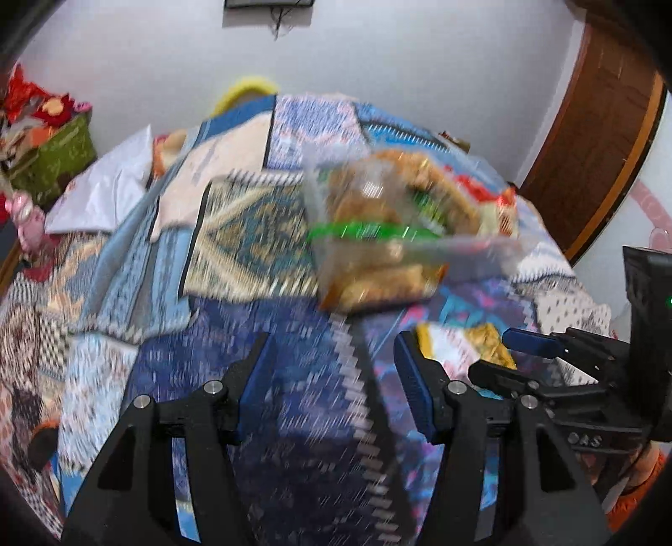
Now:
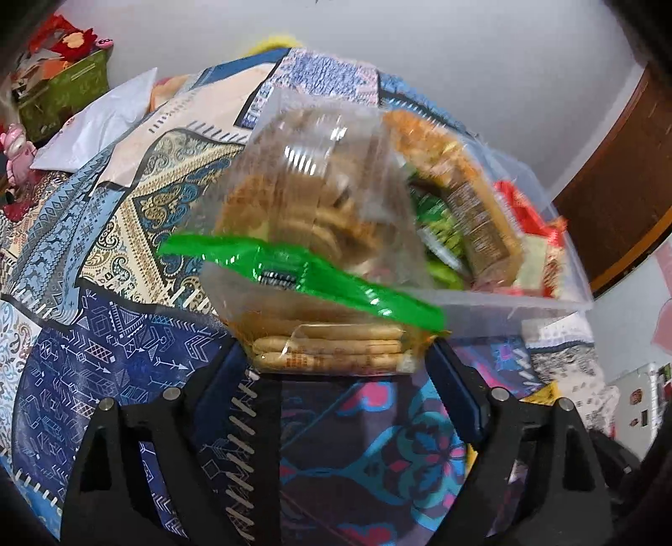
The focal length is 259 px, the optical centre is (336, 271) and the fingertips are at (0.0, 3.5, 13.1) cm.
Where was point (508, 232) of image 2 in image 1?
[466, 205]
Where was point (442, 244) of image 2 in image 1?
[431, 220]
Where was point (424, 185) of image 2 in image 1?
[414, 189]
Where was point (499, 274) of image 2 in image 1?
[467, 229]
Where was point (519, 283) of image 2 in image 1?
[483, 231]
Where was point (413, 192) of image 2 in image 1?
[409, 194]
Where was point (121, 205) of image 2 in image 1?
[197, 239]
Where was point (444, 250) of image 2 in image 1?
[434, 222]
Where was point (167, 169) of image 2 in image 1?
[223, 210]
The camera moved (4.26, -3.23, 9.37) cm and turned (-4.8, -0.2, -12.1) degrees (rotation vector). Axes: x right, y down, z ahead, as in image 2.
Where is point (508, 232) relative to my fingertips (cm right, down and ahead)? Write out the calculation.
Same point in image 1: (466, 205)
Lens distortion: large, but it has little effect on this depth
Without the rotation = (466, 205) rotated by (4.8, 0.2, 12.1) degrees = (483, 211)
Parallax in x = 483 - 508 = -25 px
Pixels from centre = 483 - 336 = 147 px
Depth = (focal length * move right - pixels from centre * move ahead) / parallax = (259 * 4.26 - 147 * 9.37) / (-25) = (1103.34 - 1377.39) / (-25) = -274.05 / (-25) = 11.0 cm
Right of the camera ~ 8.7 cm
Down from the camera ~ -2.0 cm
Offset = (right, down, depth) - fingertips = (8.7, -2.0, 11.0) - (0.0, 3.5, 13.1) = (8.7, -5.5, -2.1) cm
Between the fingers? no
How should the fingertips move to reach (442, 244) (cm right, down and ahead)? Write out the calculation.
Same point in image 1: (431, 220)
Lens distortion: small
Without the rotation = (431, 220) rotated by (4.8, 0.2, 12.1) degrees = (445, 219)
Parallax in y = 219 - 244 = -25 px
Pixels from centre = 219 - 271 = -52 px
Depth = (focal length * move down - pixels from centre * move ahead) / parallax = (259 * (-3.23) - (-52) * 9.37) / (-25) = (-836.57 - (-487.24)) / (-25) = -349.33 / (-25) = 14.0 cm
Right of the camera ~ 6.1 cm
Down from the camera ~ -1.5 cm
Offset = (right, down, depth) - fingertips = (6.1, -1.5, 14.0) - (0.0, 3.5, 13.1) = (6.1, -5.0, 0.9) cm
Between the fingers? no
